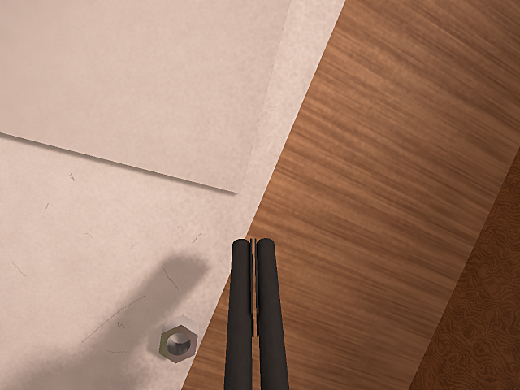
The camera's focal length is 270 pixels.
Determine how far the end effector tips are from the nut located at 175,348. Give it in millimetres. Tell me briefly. Right now, the nut located at 175,348 is 68 mm from the gripper tips.
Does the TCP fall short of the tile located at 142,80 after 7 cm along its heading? No
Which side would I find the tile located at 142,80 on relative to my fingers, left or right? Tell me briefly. Relative to the gripper, the tile located at 142,80 is on the left.
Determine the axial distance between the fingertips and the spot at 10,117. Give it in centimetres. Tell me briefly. The along-axis distance from the fingertips to the spot at 10,117 works out to 4.1 cm.
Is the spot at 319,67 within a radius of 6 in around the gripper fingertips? Yes
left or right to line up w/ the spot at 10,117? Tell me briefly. To line up with the spot at 10,117, the gripper must shift left.
